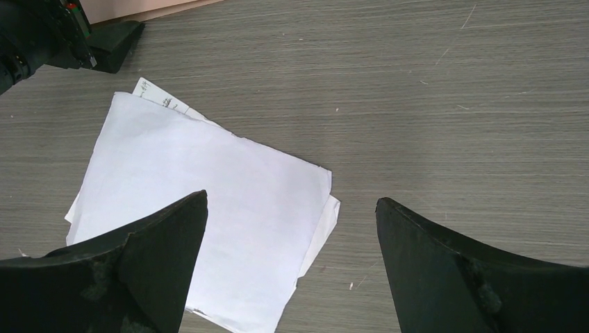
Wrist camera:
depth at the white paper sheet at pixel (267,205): 34.4 cm.
